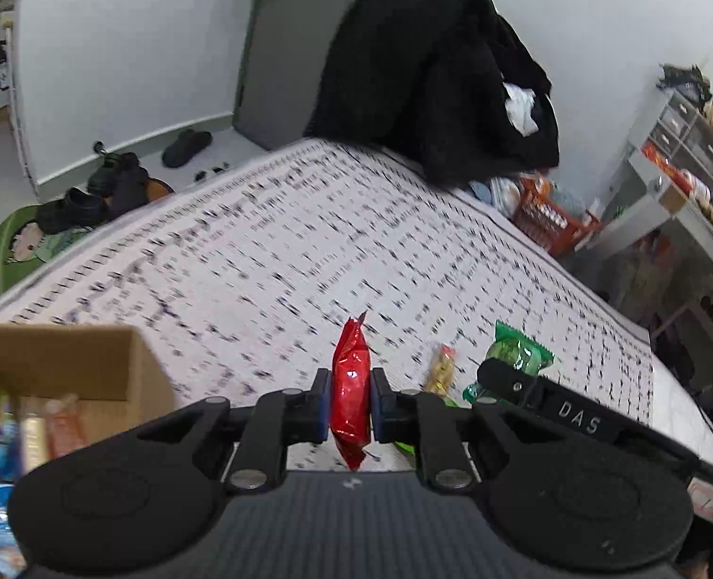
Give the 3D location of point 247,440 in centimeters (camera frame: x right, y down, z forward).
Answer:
(-2.5, 3.5, 7.3)

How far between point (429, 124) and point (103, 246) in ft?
1.405

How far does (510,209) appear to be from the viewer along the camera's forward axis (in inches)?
21.09

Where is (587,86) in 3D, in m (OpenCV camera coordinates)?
(0.567, -0.496, 0.611)

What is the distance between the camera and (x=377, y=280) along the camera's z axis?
0.351m

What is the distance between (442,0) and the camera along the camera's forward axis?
1.101 feet

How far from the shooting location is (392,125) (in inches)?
18.27

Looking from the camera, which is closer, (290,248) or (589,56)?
(290,248)

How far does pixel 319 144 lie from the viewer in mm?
491

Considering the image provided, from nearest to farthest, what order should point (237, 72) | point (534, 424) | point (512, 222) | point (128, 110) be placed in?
point (534, 424)
point (512, 222)
point (128, 110)
point (237, 72)

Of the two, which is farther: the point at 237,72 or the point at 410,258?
the point at 237,72

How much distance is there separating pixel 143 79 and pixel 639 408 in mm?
1518

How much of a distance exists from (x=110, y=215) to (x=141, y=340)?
37.77 inches

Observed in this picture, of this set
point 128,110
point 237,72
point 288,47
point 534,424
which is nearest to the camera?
point 534,424

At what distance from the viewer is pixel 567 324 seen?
1.273ft

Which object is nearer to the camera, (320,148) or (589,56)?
(320,148)

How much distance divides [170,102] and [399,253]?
1.203m

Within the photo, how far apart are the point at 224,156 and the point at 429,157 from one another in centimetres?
103.6

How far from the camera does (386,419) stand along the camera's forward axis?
0.099 meters

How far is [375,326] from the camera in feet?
1.029

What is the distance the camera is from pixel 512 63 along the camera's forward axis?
1.620 ft

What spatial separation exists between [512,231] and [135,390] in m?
0.501

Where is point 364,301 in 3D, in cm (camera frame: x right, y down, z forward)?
(0.7, 1.1, 32.8)
